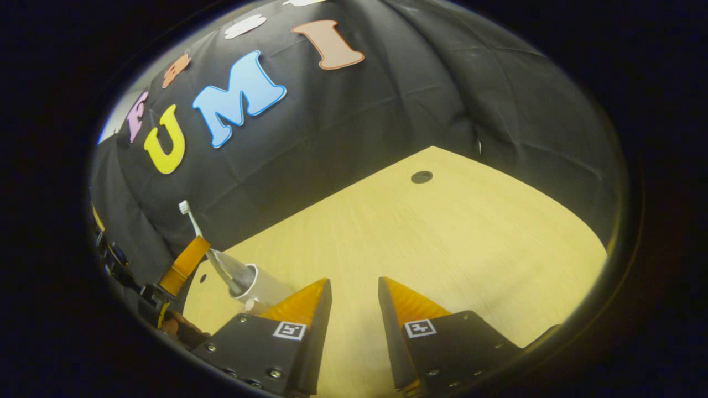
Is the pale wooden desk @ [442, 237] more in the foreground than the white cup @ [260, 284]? No.
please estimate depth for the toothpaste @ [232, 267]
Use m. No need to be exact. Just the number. 0.20
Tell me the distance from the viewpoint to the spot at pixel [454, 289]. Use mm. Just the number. 167
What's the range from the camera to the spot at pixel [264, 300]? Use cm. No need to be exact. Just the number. 19
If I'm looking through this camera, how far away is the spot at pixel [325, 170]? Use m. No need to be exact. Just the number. 0.58
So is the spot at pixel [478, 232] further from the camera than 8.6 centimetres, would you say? Yes.
